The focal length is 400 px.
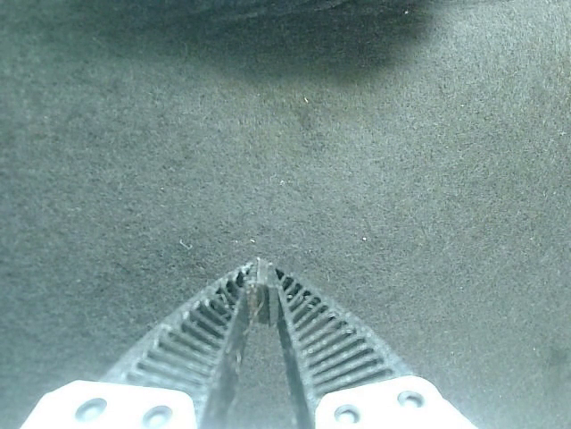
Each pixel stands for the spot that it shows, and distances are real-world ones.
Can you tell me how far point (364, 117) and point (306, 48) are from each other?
0.04m

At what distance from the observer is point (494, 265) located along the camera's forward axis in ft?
0.59

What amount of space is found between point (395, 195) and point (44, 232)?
0.452ft

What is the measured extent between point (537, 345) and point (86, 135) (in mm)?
206

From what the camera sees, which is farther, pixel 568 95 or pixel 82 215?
pixel 568 95

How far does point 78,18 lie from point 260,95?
0.253 ft

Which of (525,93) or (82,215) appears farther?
(525,93)

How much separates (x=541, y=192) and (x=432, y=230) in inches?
2.46

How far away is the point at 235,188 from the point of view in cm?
16.1

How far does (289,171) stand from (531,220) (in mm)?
116

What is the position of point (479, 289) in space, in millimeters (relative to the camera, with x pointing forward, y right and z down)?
(176, 86, 34)

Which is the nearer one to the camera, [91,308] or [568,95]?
[91,308]

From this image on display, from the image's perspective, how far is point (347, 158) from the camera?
0.17 m

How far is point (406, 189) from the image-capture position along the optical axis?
178 mm

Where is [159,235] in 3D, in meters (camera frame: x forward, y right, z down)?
(0.151, -0.045, 0.010)

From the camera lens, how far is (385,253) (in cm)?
17.0

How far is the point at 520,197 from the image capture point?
0.624 feet

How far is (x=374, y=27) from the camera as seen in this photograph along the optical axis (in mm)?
193

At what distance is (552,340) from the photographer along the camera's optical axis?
0.588 ft

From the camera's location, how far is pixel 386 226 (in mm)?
172

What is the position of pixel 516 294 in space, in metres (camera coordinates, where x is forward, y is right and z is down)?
(0.180, 0.104, 0.037)
